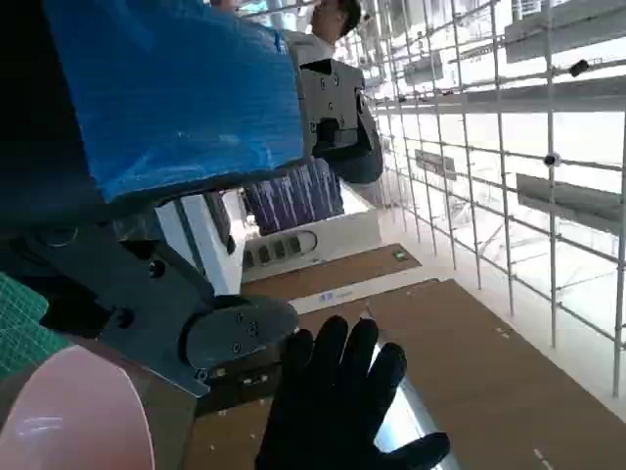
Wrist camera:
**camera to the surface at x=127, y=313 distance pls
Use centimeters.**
7.1cm.

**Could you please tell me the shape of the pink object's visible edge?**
Curved and rounded

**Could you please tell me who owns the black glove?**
I can't tell from the photo who owns the black glove.

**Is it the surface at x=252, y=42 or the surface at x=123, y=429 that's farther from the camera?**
The surface at x=123, y=429.

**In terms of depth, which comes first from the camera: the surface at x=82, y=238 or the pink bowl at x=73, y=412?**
The surface at x=82, y=238.

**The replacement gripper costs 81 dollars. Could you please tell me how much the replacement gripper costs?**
81 dollars

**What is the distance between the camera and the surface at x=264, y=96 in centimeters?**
6.3cm.

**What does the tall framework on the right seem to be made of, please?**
Metal bars or tubes

